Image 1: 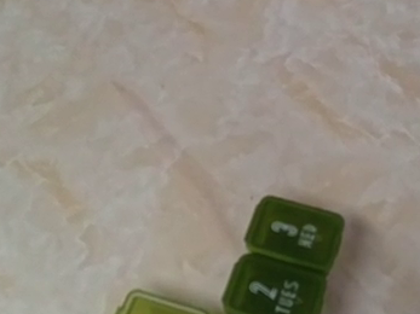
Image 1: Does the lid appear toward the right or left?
Right.
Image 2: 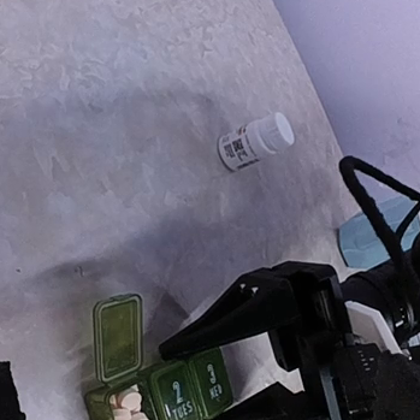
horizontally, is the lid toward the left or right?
Left.
